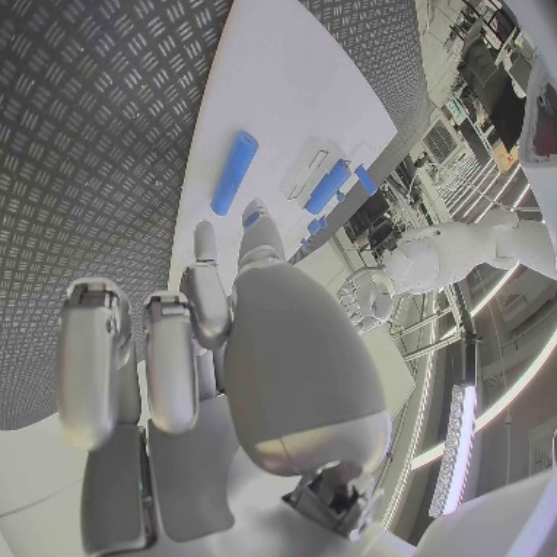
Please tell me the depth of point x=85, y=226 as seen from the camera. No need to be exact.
8 cm
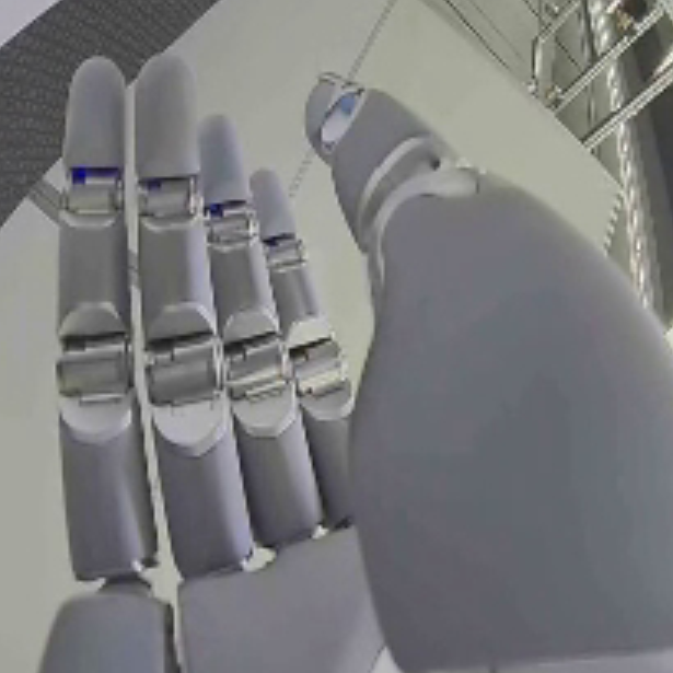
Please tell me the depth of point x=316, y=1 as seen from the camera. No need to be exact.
94 cm
